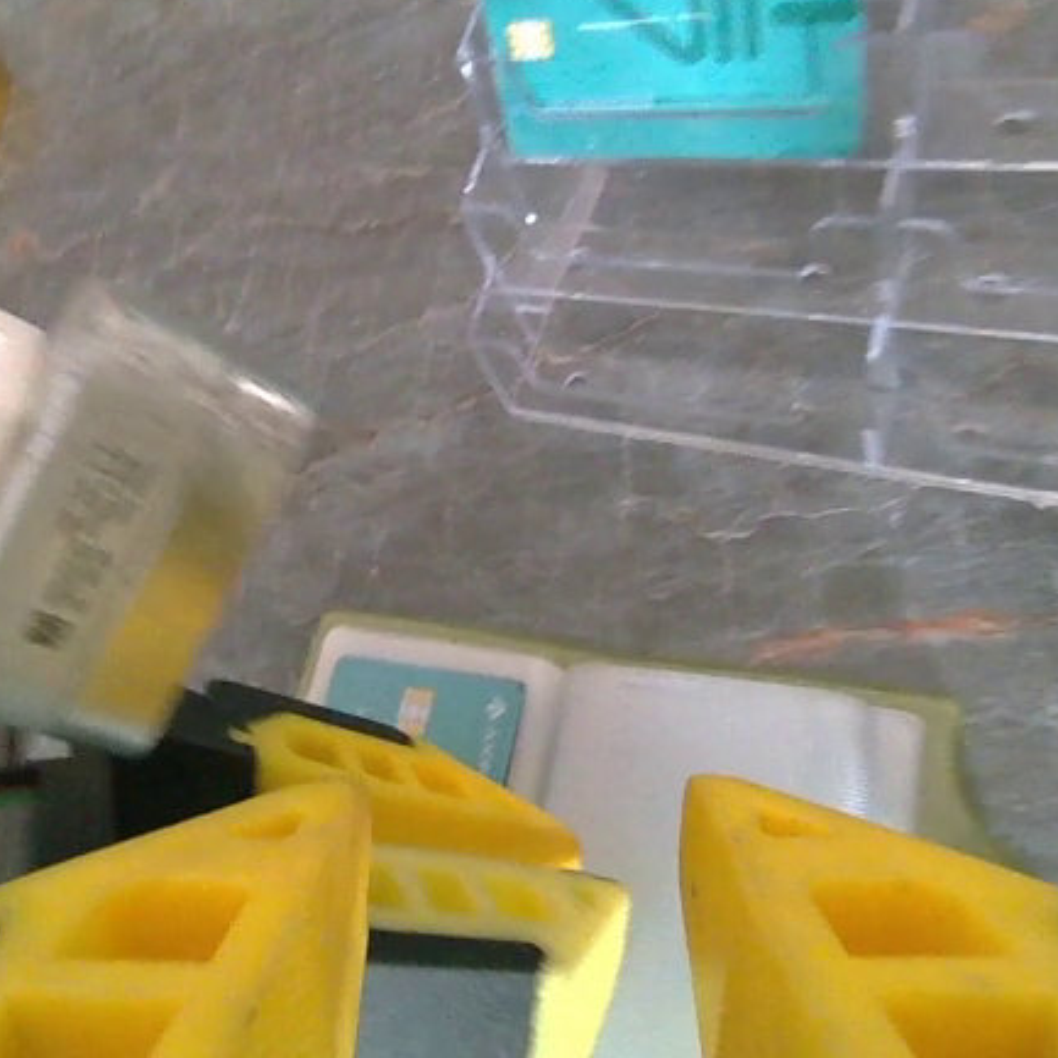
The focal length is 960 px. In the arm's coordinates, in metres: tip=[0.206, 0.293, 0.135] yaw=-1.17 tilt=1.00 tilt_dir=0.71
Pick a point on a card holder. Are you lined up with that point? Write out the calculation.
Card holder: at (748, 744)
Going straight down, the gripper lands at: (785, 890)
Offset right in the image ≈ -0.002 m
Offset up in the image ≈ 0.027 m
Image right, in the arm's axes = (cos(yaw), sin(yaw)) = (cos(-1.17), sin(-1.17)) = (0.390, -0.921)
Image up, in the arm's axes = (-sin(yaw), cos(yaw)) = (0.921, 0.390)
Move = offset right × image right + offset up × image up = -0.002 × (0.390, -0.921) + 0.027 × (0.921, 0.390) = (0.024, 0.012) m
New position = tip + move = (0.206, 0.293) + (0.024, 0.012) = (0.230, 0.305) m
Distance to move = √(0.024² + 0.012²) = 0.027 m
Lined up (within 0.02 m)? 0.027 ≥ 0.02, so no
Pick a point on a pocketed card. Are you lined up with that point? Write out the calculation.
Pocketed card: at (436, 704)
Going straight down, the gripper lands at: (785, 890)
Offset right in the image ≈ -0.074 m
Offset up in the image ≈ 0.042 m
Image right, in the arm's axes = (cos(yaw), sin(yaw)) = (cos(-1.17), sin(-1.17)) = (0.390, -0.921)
Image up, in the arm's axes = (-sin(yaw), cos(yaw)) = (0.921, 0.390)
Move = offset right × image right + offset up × image up = -0.074 × (0.390, -0.921) + 0.042 × (0.921, 0.390) = (0.010, 0.085) m
New position = tip + move = (0.206, 0.293) + (0.010, 0.085) = (0.216, 0.378) m
Distance to move = √(0.010² + 0.085²) = 0.086 m
Lined up (within 0.02 m)? 0.086 ≥ 0.02, so no
